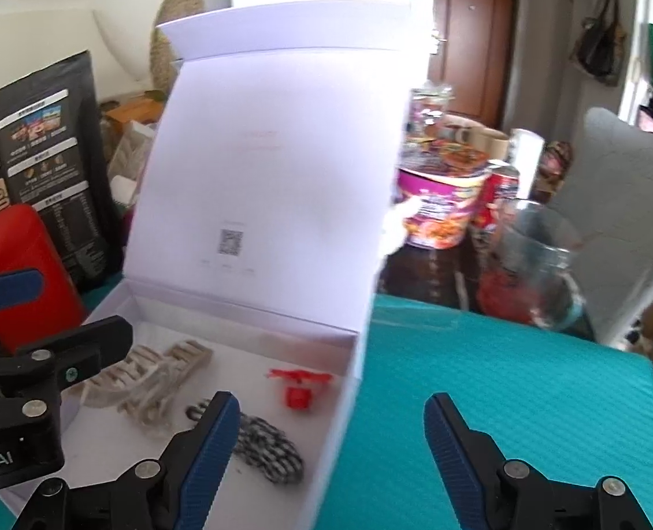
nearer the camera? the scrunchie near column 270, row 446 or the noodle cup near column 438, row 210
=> the scrunchie
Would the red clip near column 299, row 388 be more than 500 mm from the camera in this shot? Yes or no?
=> no
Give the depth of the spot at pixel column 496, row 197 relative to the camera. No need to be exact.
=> roughly 420 mm
